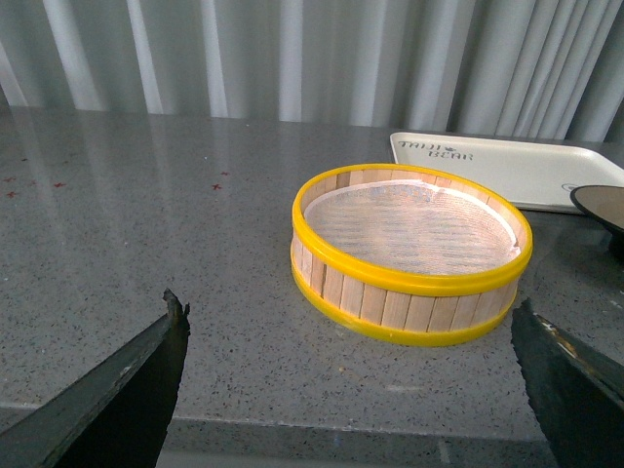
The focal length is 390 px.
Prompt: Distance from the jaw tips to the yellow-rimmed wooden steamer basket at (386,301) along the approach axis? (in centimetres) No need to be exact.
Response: 15

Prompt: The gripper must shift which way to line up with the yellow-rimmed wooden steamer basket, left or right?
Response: right

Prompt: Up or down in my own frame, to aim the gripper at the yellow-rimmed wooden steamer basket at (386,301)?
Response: down

